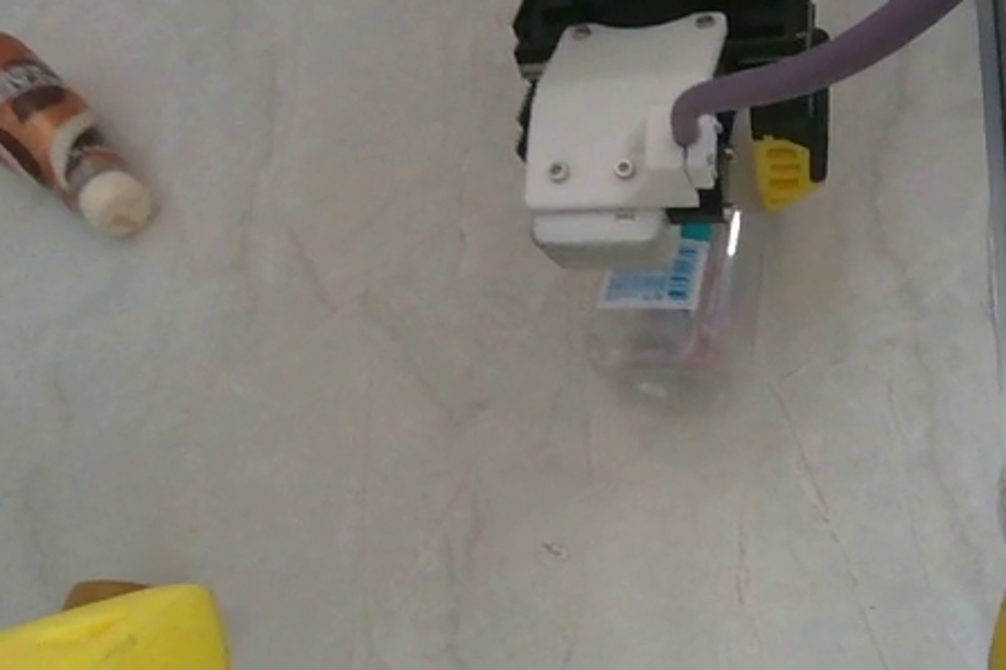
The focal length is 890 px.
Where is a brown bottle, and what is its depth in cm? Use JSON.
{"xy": [28, 127], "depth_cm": 47.4}
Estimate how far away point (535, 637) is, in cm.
33.0
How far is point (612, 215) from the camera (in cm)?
25.4
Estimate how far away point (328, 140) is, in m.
0.479
